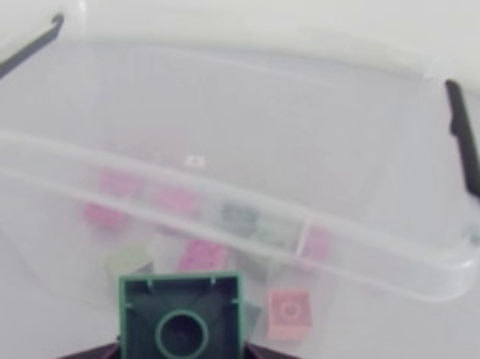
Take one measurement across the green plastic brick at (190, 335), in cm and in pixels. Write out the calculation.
Real size ~ 2.9 cm
Endpoints: (122, 337), (243, 334)
Size in pixels = sqrt((243 - 122)**2 + (337 - 334)**2) = 121 px
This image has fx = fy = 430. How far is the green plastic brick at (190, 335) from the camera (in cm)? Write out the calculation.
Depth = focal length * real size / size in pixels = 430 * 2.9 / 121 = 10.3 cm
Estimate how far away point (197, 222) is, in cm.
15.5
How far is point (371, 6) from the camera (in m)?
0.50
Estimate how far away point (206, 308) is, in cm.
10.3
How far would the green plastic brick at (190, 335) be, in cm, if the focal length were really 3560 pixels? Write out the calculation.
Depth = focal length * real size / size in pixels = 3560 * 2.9 / 121 = 85.3 cm
